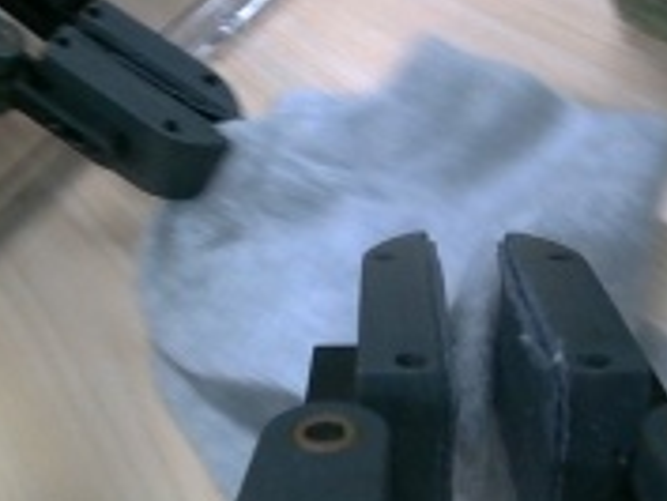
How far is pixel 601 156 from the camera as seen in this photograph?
140 millimetres

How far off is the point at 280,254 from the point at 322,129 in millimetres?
25

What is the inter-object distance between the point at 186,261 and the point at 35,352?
0.168ft

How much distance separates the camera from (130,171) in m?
0.177

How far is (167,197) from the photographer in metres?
0.178

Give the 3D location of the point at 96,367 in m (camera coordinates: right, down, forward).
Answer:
(-0.053, 0.026, 0.189)

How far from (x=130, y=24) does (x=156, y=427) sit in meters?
0.086

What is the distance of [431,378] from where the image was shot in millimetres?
75

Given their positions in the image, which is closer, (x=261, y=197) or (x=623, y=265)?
(x=623, y=265)

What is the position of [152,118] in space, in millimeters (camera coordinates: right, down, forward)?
(-36, -26, 167)

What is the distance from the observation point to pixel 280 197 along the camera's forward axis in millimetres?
161

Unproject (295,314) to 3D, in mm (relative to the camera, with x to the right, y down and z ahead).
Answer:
(-6, 11, 147)

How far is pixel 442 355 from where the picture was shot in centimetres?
7.8

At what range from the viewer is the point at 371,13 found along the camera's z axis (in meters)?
0.214

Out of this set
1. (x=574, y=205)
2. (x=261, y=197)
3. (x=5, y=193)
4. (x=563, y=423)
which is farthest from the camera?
(x=5, y=193)

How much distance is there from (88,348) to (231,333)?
0.170ft

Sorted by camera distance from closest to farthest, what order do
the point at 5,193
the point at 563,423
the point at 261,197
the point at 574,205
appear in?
the point at 563,423 → the point at 574,205 → the point at 261,197 → the point at 5,193

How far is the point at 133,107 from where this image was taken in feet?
0.547

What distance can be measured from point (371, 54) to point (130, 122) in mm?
68

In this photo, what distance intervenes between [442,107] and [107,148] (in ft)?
0.237

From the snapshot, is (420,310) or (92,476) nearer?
(420,310)

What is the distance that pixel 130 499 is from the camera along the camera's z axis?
16.8 centimetres

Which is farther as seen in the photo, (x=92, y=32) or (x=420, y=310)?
(x=92, y=32)
